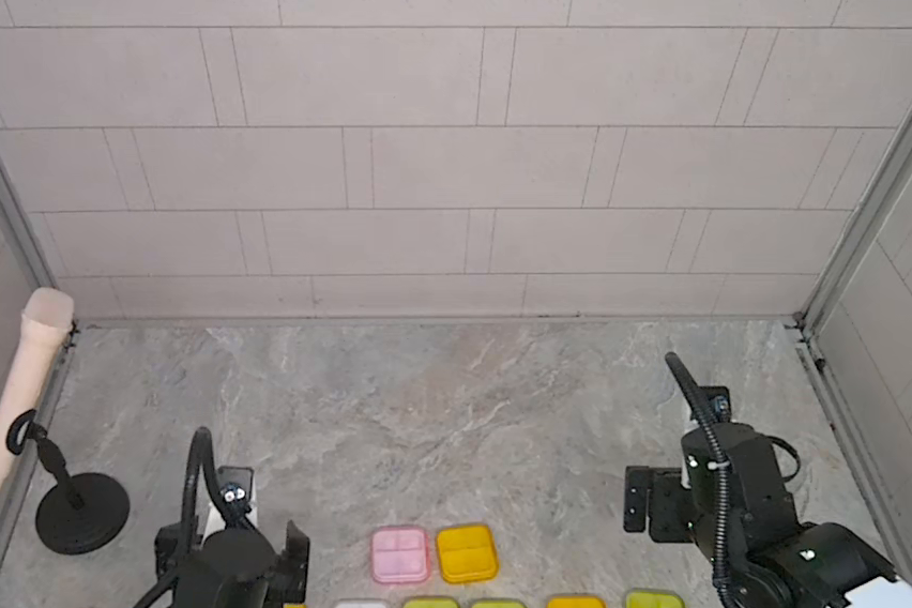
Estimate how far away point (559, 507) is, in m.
1.017
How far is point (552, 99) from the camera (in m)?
0.994
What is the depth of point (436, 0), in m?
0.896
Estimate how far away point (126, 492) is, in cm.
102.1
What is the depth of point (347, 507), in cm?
101.6
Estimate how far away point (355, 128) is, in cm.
101.7
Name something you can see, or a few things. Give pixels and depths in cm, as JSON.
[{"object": "pink pillbox", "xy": [399, 553], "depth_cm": 95.6}, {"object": "black microphone stand", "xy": [76, 505], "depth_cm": 99.1}, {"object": "beige microphone", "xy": [45, 323], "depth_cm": 79.8}]
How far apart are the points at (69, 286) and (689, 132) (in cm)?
91.8
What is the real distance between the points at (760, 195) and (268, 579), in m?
0.885
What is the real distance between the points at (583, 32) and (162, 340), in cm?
72.8
